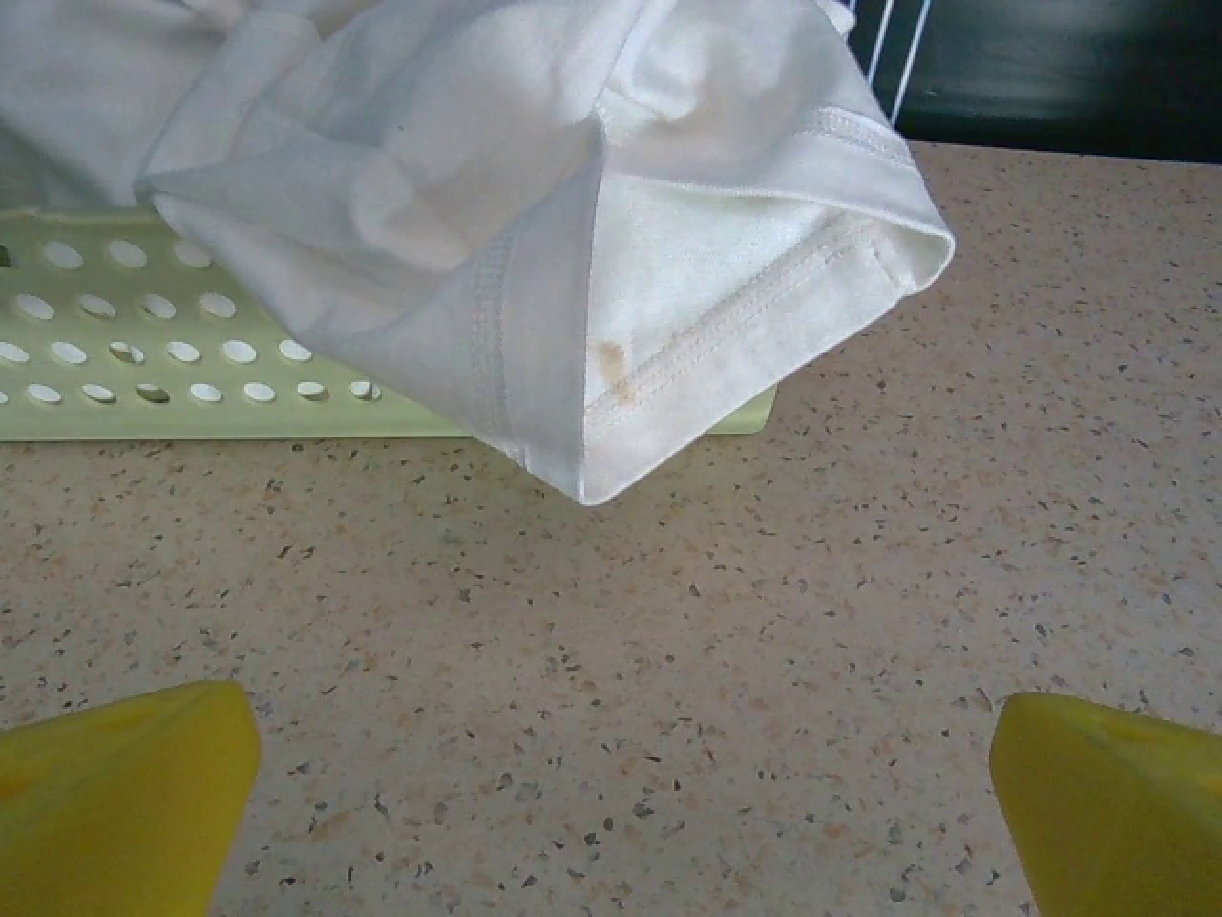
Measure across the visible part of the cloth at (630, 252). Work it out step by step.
Real size ~ 15.6 cm
Edges: (214, 252), (949, 252)
Apparent size = 949 - 214 = 735 px
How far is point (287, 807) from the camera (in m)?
0.156
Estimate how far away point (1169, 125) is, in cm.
40.4
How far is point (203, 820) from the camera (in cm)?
8.4
